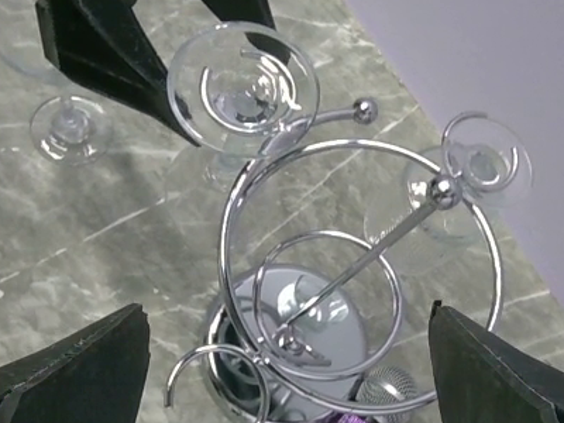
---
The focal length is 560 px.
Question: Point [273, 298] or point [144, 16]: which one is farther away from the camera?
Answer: Comparing how far point [273, 298] and point [144, 16] are from the camera, the farther is point [144, 16].

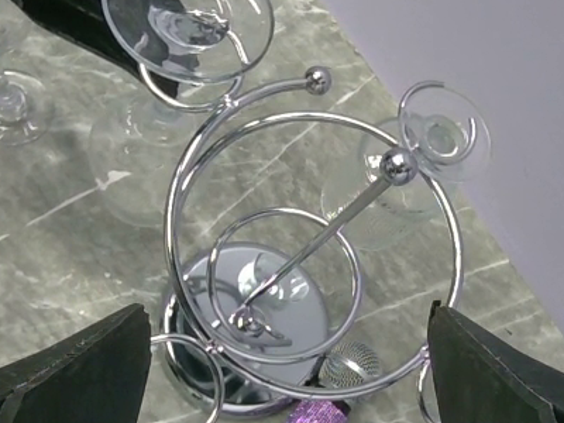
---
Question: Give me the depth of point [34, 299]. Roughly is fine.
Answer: In camera coordinates, point [34, 299] has a depth of 44 cm.

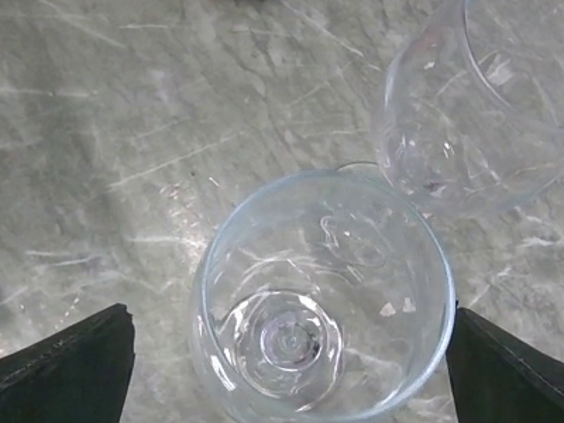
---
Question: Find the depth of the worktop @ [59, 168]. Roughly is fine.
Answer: The depth of the worktop @ [59, 168] is 33 cm.

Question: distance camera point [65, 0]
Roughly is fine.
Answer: The estimated depth of point [65, 0] from the camera is 37 cm.

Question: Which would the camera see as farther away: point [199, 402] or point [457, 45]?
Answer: For point [199, 402] versus point [457, 45], the deeper object is point [457, 45].

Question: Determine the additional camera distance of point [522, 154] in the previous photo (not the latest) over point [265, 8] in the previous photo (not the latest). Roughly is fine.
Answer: From the camera, point [522, 154] in the previous photo (not the latest) is more distant than point [265, 8] in the previous photo (not the latest) by 24 cm.

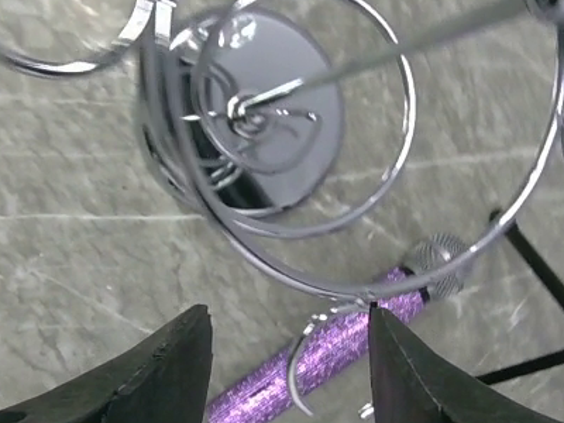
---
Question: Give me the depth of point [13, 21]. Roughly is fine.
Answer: Point [13, 21] has a depth from the camera of 35 cm.

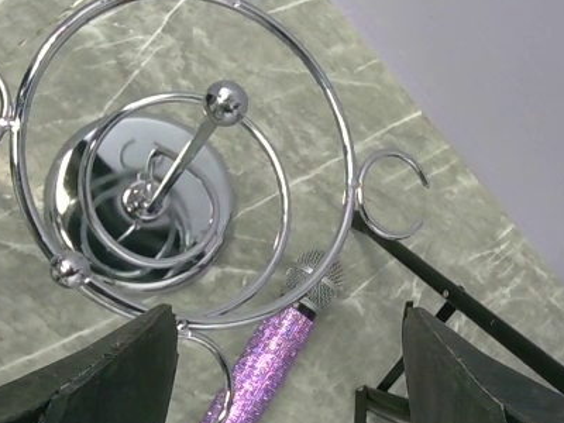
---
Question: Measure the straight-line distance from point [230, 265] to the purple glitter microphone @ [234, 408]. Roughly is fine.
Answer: The direct distance between point [230, 265] and the purple glitter microphone @ [234, 408] works out to 12 cm.

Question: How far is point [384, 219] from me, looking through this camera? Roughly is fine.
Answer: The scene depth at point [384, 219] is 54 cm.

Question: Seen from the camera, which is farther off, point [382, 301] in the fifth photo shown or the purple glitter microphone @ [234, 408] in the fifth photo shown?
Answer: Comparing the purple glitter microphone @ [234, 408] in the fifth photo shown and point [382, 301] in the fifth photo shown, the more distant object is point [382, 301] in the fifth photo shown.

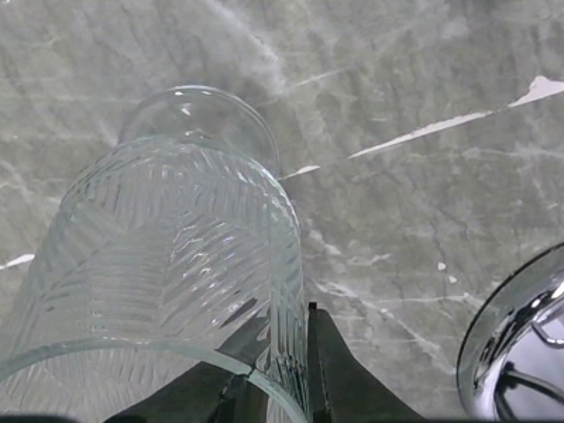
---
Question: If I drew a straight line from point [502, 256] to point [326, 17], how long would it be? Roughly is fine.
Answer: The real-world distance between point [502, 256] and point [326, 17] is approximately 14 cm.

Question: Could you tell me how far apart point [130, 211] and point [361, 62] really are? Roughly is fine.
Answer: A string stretched from point [130, 211] to point [361, 62] would measure 13 cm.

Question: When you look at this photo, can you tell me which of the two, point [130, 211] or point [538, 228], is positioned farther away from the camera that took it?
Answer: Between point [538, 228] and point [130, 211], the one that lies farther from the camera is point [538, 228].

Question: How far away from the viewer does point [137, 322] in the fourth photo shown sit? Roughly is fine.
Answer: Measured from the camera, point [137, 322] in the fourth photo shown is 39 cm away.

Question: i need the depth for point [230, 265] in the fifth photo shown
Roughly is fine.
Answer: Point [230, 265] in the fifth photo shown is at a depth of 48 cm.

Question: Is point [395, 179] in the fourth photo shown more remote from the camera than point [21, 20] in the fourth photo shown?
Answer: yes

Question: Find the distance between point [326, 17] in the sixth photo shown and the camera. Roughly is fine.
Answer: Looking through the camera, point [326, 17] in the sixth photo shown is about 21 cm away.

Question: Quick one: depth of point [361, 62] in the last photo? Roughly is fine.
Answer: As far as I can tell, point [361, 62] in the last photo is 22 cm from the camera.

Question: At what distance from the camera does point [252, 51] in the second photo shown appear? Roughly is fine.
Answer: Looking through the camera, point [252, 51] in the second photo shown is about 25 cm away.

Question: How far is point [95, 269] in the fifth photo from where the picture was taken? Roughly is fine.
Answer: Point [95, 269] in the fifth photo has a depth from the camera of 43 cm.

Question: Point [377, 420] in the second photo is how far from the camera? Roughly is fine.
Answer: Measured from the camera, point [377, 420] in the second photo is 48 cm away.

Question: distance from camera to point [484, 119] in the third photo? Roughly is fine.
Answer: Point [484, 119] in the third photo has a depth from the camera of 38 cm.

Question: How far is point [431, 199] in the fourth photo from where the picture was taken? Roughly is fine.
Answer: In camera coordinates, point [431, 199] in the fourth photo has a depth of 46 cm.

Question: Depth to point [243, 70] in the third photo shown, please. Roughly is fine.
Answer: The distance between the lens and point [243, 70] in the third photo shown is 37 cm.

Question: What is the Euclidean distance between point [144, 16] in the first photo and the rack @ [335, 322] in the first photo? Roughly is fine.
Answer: Taking depth into account, point [144, 16] in the first photo and the rack @ [335, 322] in the first photo are 36 cm apart.

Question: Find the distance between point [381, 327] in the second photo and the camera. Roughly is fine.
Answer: Relative to the camera, point [381, 327] in the second photo sits at a depth of 51 cm.

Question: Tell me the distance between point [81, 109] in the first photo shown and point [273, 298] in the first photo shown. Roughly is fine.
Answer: Point [273, 298] in the first photo shown lies at a distance from point [81, 109] in the first photo shown of about 25 cm.

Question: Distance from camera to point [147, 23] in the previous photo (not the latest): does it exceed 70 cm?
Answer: no

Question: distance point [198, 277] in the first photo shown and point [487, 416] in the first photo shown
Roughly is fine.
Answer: The distance of point [198, 277] in the first photo shown from point [487, 416] in the first photo shown is about 41 cm.

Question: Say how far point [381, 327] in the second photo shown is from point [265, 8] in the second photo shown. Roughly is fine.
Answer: Going straight from point [381, 327] in the second photo shown to point [265, 8] in the second photo shown covers 33 cm.

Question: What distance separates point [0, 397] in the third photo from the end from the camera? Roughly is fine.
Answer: The range from the camera to point [0, 397] in the third photo from the end is 37 cm.

